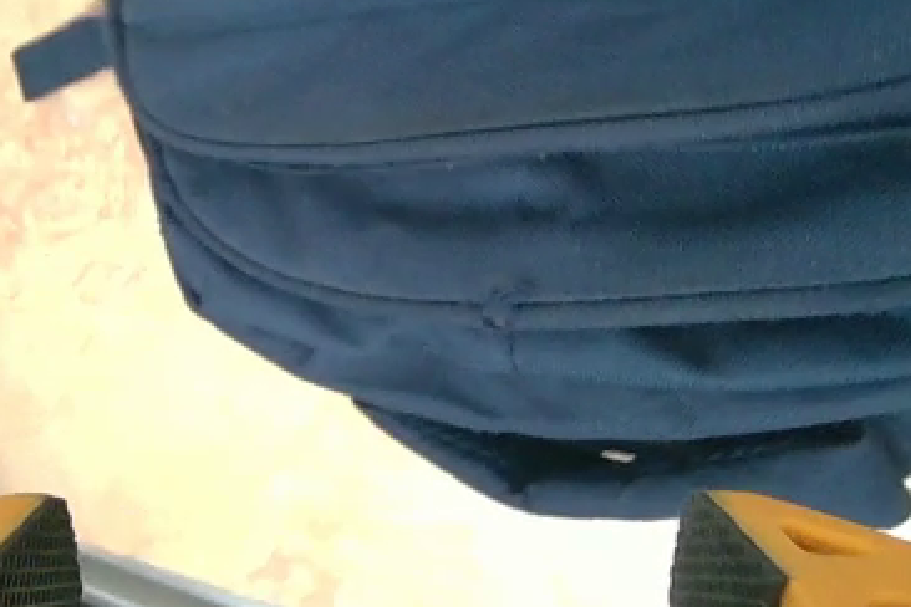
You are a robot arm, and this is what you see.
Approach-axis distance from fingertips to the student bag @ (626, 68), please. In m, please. Roughly 0.105 metres
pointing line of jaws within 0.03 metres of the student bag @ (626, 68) No
